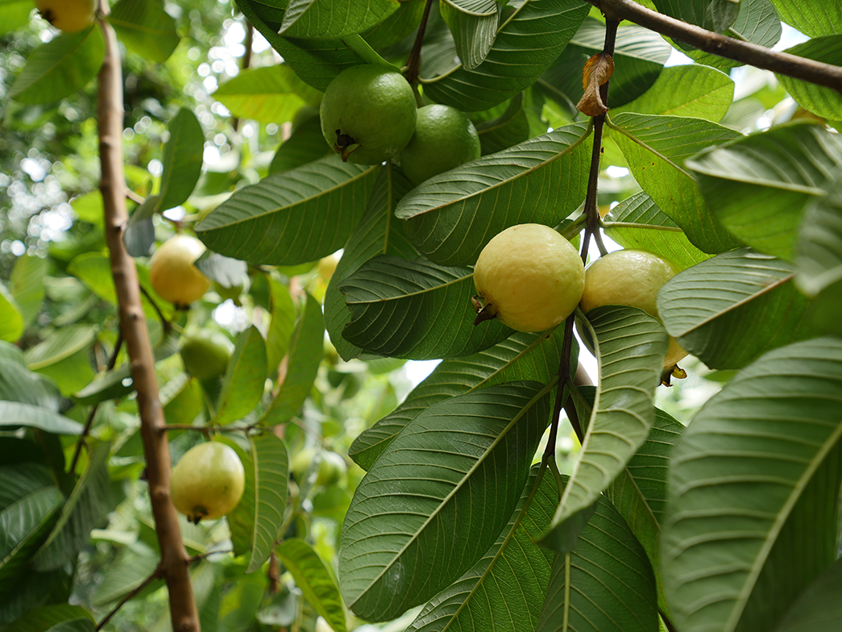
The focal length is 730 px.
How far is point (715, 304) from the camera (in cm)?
33.2
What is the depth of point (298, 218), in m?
0.540
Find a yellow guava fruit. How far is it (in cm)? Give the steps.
Position in the image: (631, 286)
Edges: (598, 259), (686, 351)
Apparent size = √((686 - 598)² + (351 - 259)²) = 127 px
True size ≈ 6.9 cm
Depth = focal length × true size / apparent size = 730 × 6.9 / 127 = 39.7 cm
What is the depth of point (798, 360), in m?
0.295
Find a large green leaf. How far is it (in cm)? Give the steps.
Position in the image: (611, 413)
Edges: (566, 552), (643, 313)
Apparent size = √((643 - 566)² + (552 - 313)²) = 251 px
True size ≈ 11.0 cm
Depth = focal length × true size / apparent size = 730 × 11.0 / 251 = 32.0 cm
